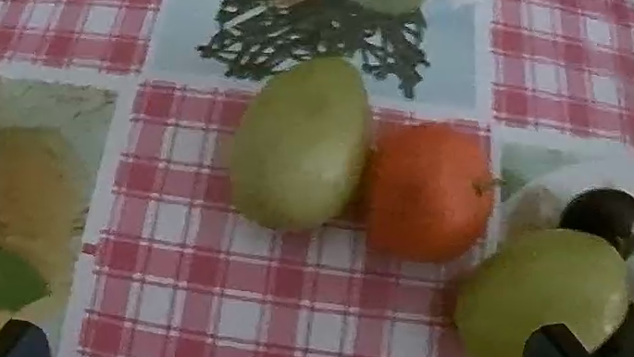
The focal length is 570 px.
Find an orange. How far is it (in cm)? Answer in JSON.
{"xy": [428, 176], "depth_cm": 14.6}
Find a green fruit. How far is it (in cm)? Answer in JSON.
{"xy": [299, 146], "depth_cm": 15.1}
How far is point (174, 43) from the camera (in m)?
0.202
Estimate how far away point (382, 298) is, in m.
0.171
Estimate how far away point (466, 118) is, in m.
0.191
